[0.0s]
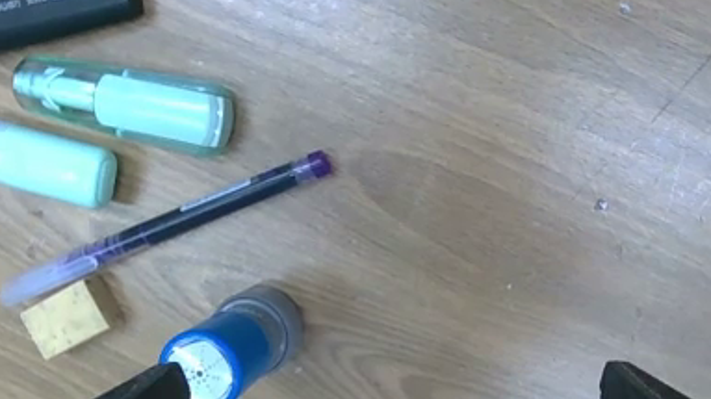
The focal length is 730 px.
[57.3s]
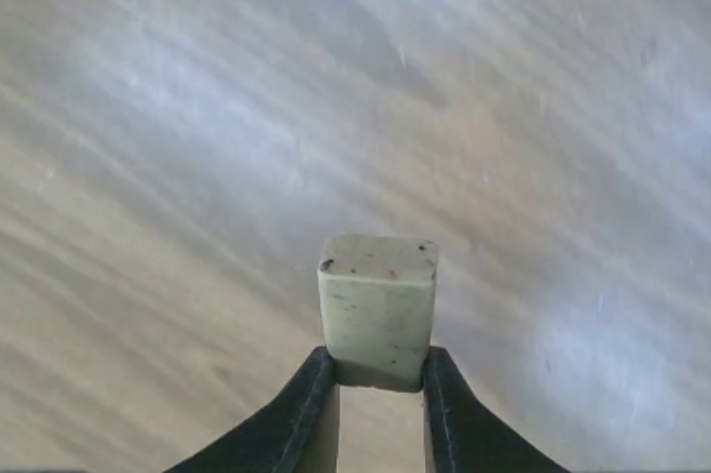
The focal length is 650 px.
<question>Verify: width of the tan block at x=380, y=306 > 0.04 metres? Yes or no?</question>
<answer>No</answer>
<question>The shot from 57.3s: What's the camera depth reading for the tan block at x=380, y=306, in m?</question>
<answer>Roughly 0.123 metres</answer>
